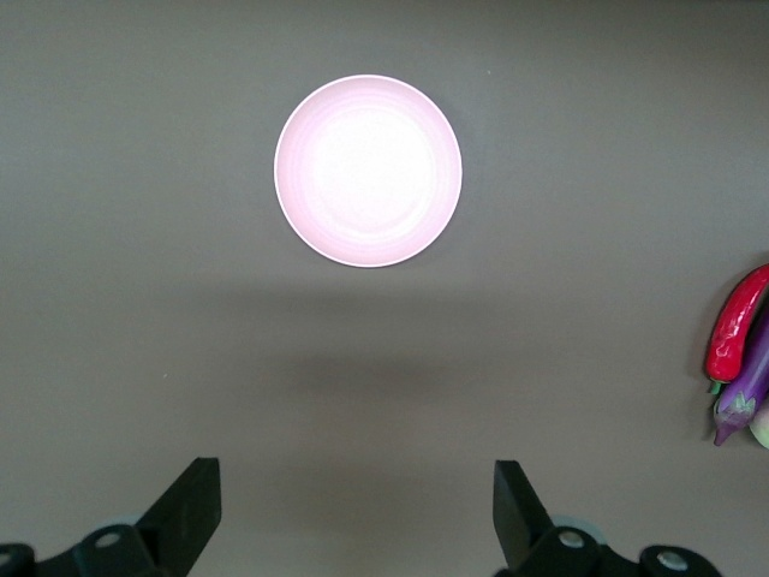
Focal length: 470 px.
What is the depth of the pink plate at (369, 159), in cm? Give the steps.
Real span: about 19.7 cm
Edges: (367, 76), (367, 266)
Apparent span = 266 - 76 = 190 px
Distance = focal length * real span / apparent span = 470 * 19.7 / 190 = 48.7 cm
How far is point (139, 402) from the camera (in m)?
0.547
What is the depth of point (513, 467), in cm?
14.1
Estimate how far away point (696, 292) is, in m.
0.543
